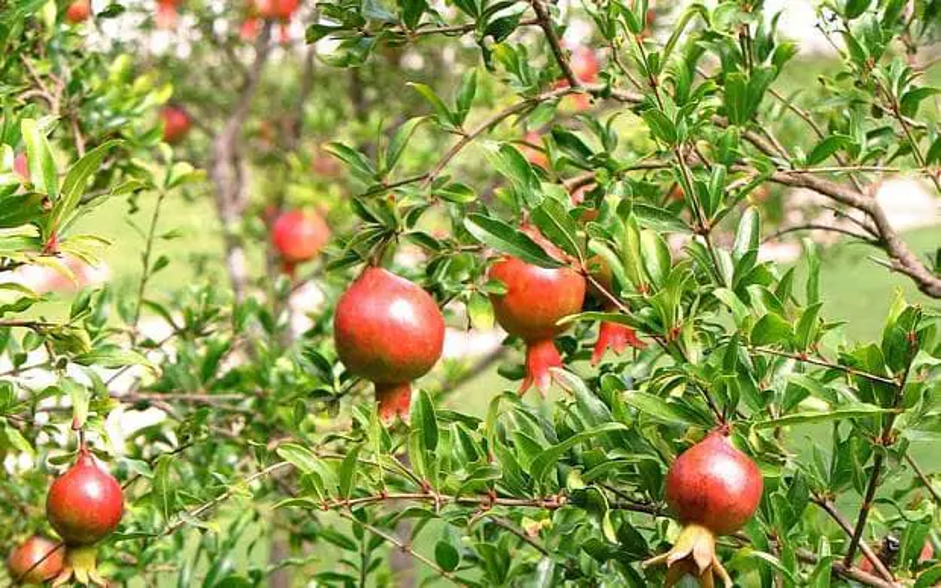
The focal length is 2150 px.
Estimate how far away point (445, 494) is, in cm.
107.6
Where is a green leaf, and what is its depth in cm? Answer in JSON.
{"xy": [823, 415], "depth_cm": 94.6}
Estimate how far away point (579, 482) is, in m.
1.035
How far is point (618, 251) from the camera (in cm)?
104.4
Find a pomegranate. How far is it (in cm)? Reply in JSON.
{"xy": [536, 309], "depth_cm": 112.0}
